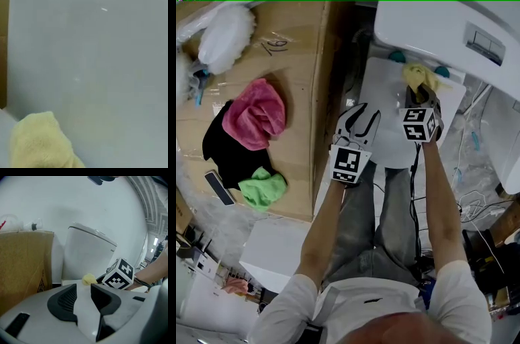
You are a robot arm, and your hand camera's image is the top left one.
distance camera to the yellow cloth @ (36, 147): 7.8 cm.
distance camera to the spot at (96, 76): 12.7 cm.
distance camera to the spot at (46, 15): 12.4 cm.
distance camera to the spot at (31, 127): 9.1 cm.
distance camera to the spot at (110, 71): 12.1 cm.
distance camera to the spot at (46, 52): 13.6 cm.
